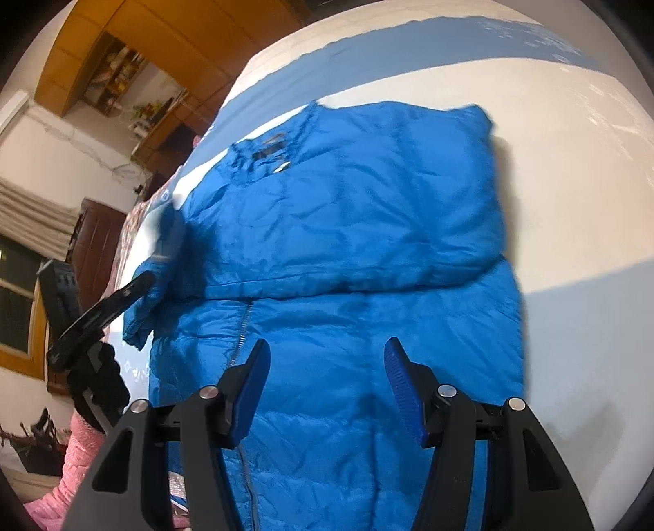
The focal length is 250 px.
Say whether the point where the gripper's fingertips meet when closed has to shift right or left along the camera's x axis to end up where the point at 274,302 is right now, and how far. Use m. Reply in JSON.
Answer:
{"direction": "left", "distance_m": 0.046}

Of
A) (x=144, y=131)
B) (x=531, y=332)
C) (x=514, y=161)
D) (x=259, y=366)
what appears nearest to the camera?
(x=259, y=366)

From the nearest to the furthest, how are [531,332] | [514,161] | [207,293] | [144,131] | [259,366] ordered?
[259,366]
[531,332]
[514,161]
[207,293]
[144,131]

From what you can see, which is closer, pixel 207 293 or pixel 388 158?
pixel 388 158

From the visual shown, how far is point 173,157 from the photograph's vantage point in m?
2.13

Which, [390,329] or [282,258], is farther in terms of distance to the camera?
[282,258]

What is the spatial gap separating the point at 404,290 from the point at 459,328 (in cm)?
4.9

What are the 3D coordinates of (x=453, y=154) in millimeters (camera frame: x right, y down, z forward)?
(102, -100, 166)

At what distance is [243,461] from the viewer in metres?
0.17

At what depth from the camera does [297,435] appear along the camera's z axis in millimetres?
157

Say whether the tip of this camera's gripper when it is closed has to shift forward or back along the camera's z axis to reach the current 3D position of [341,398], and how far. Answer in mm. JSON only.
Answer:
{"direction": "forward", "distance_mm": 24}

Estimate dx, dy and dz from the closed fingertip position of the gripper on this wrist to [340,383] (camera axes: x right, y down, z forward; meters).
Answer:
(0.009, 0.034, 0.028)

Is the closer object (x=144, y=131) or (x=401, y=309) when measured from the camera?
(x=401, y=309)

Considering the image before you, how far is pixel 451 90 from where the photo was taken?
0.768 ft

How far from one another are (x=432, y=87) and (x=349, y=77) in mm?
161

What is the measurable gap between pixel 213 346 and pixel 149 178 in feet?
8.92

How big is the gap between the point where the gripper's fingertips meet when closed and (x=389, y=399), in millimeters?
58

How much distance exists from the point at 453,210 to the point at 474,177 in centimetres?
3.3

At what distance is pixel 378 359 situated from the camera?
0.15m

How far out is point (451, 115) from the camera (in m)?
0.18

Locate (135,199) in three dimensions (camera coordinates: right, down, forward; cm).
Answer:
(-202.2, -83.2, 200.9)

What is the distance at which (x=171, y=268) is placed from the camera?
264 mm

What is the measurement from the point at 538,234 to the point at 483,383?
0.14 metres

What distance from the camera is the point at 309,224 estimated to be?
0.753 ft

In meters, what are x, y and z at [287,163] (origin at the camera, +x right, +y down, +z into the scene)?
(-0.047, -0.141, 0.285)

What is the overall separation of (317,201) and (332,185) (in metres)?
0.02

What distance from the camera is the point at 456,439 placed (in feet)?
0.17
